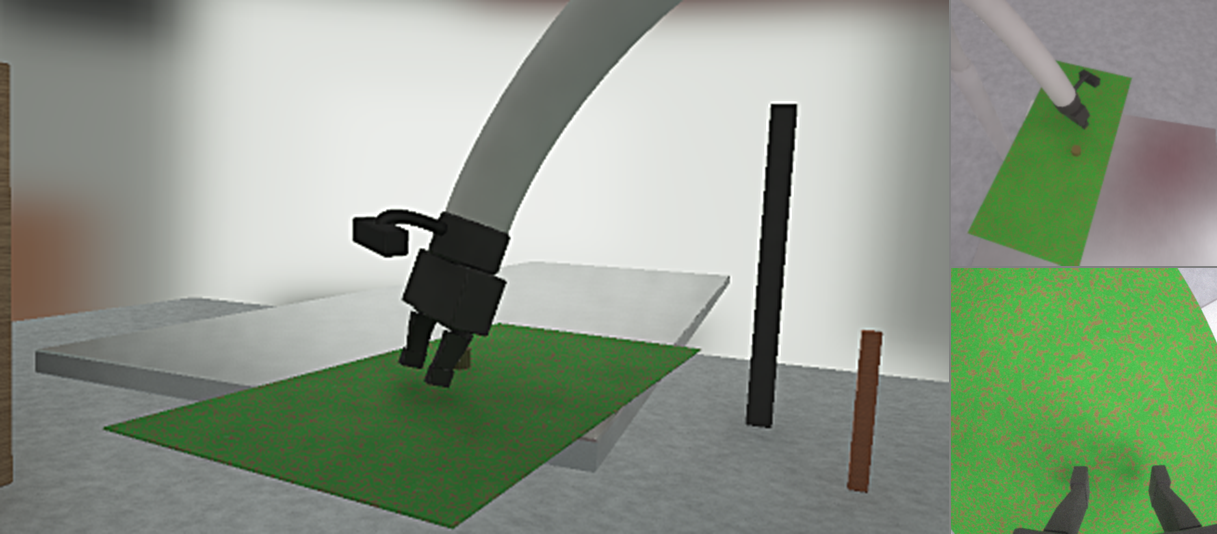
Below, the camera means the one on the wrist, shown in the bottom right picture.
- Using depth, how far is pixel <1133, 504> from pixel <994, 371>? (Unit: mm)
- roughly 148 mm
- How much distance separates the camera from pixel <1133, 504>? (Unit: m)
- roughly 0.143 m
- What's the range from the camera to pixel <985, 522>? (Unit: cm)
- roughly 14.3 cm
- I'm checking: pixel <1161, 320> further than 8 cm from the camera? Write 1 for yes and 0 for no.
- 1
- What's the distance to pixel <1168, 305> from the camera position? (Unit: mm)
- roughly 131 mm
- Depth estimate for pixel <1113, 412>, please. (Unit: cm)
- roughly 13.7 cm
